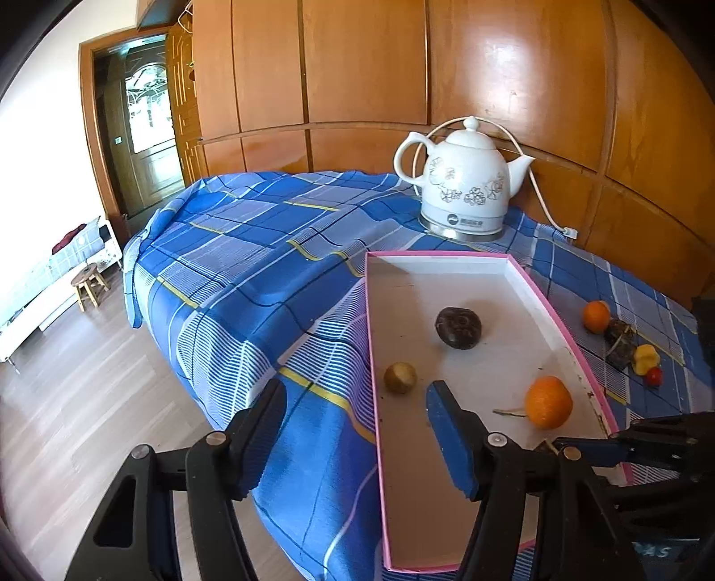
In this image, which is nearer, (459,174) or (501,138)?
(459,174)

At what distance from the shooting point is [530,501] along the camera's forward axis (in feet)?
0.408

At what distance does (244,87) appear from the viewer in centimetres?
67.7

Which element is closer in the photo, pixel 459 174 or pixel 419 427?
pixel 419 427

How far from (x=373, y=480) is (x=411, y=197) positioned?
0.510 metres

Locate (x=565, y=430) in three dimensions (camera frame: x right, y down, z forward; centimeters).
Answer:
(17.0, 9.6, 15.8)

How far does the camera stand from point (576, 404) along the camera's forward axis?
0.172 metres

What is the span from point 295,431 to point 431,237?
33.2 centimetres

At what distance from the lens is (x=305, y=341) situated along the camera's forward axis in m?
0.250

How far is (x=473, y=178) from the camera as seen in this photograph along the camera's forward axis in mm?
336

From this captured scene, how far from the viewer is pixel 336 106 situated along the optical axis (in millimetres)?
579

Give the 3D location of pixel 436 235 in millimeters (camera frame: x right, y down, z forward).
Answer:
(125, -118, 403)

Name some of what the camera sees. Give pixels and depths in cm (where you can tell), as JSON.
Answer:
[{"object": "dark wrinkled fruit", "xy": [459, 327], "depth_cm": 21.9}, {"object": "pink-rimmed white tray", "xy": [447, 262], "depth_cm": 31.4}, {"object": "white floral kettle", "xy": [464, 183], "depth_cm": 34.3}, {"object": "small red fruit", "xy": [654, 375]}, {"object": "small yellow-green fruit", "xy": [401, 378], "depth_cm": 18.9}, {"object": "orange", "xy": [548, 401], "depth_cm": 14.9}]

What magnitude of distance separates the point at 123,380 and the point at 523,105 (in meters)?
1.523

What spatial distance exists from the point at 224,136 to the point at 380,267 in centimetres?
107.9

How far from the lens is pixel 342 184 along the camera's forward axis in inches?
24.96

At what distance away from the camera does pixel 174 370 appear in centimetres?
31.0

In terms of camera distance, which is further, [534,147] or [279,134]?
[279,134]
